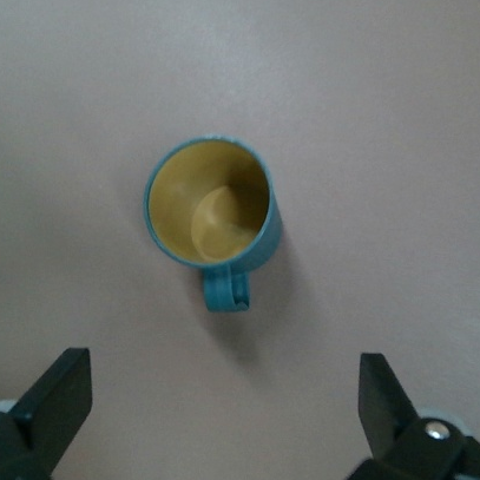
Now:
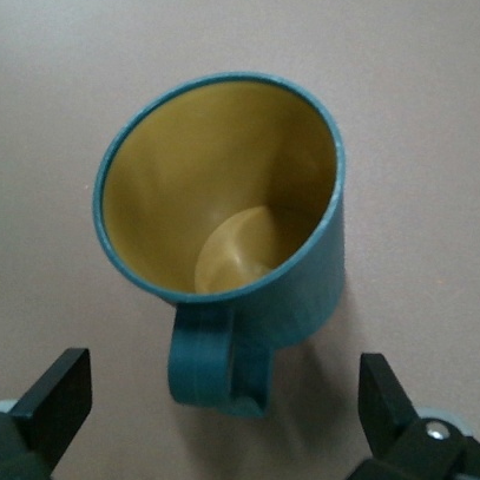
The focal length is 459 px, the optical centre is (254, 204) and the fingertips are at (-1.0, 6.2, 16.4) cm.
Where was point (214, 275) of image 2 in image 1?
[203, 234]
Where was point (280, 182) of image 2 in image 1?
[234, 172]
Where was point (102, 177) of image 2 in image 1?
[146, 207]
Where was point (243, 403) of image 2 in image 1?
[239, 305]
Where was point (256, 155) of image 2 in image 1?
[219, 165]
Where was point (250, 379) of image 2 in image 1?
[238, 291]
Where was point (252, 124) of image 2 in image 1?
[215, 154]
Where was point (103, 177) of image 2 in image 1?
[146, 207]
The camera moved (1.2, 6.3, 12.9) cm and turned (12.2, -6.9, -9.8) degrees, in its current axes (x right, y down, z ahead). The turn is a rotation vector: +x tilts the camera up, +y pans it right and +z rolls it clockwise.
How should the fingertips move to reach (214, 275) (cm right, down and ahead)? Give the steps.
In image 1: (203, 234)
Lens distortion: small
With the camera's turn undone = (203, 234) rotated by (-12.2, 6.9, 9.8) degrees = (245, 329)
Disparity in y = 329 - 275 = 54 px
Pixels from centre = 329 - 204 = 125 px
Depth = (focal length · move down - pixels from centre · move ahead) / disparity = (459 · 6.3 - 125 · 12.9) / 54 = (2891.7 - 1612.5) / 54 = 1279.2 / 54 = 23.7 cm
Right of the camera = (x - centre x) · depth / focal length = (214 - 254) · 23.7 / 459 = -2.1 cm
Down from the camera = (y - centre y) · depth / focal length = (275 - 204) · 23.7 / 459 = 3.7 cm
Offset = (right, down, depth) - fingertips = (-2.1, 3.7, 23.7) - (-1.0, 6.2, 16.4) = (-1.1, -2.5, 7.3) cm
Would closing now pinch that exact spot? no
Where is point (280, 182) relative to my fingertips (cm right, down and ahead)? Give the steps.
In image 1: (234, 172)
Lens distortion: small
With the camera's turn undone = (234, 172) rotated by (-12.2, 6.9, 9.8) degrees = (287, 272)
Disparity in y = 272 - 182 = 90 px
Pixels from centre = 272 - 204 = 68 px
Depth = (focal length · move down - pixels from centre · move ahead) / disparity = (459 · 6.3 - 68 · 12.9) / 90 = (2891.7 - 877.2) / 90 = 2014.5 / 90 = 22.4 cm
Right of the camera = (x - centre x) · depth / focal length = (280 - 254) · 22.4 / 459 = 1.3 cm
Down from the camera = (y - centre y) · depth / focal length = (182 - 204) · 22.4 / 459 = -1.1 cm
Offset = (right, down, depth) - fingertips = (1.3, -1.1, 22.4) - (-1.0, 6.2, 16.4) = (2.3, -7.3, 6.0) cm
Would closing now pinch that exact spot? no
